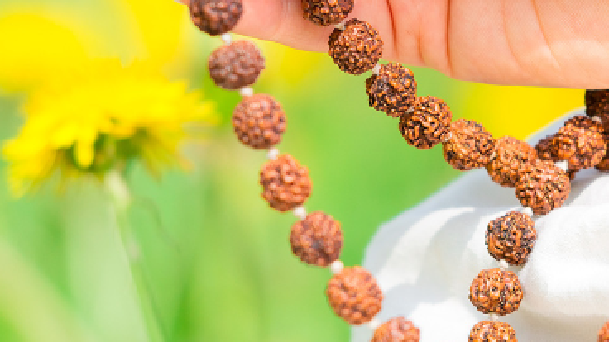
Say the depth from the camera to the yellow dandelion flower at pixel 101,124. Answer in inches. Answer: About 14.4 in from the camera.
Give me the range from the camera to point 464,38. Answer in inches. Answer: That's 15.3 in.
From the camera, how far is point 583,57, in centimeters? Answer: Somewhere near 38.0 cm.
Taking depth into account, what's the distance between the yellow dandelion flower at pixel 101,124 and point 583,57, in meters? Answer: Around 0.080 m, point to point.
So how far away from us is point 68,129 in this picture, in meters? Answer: 0.367 m or so.
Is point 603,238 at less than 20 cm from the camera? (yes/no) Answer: No
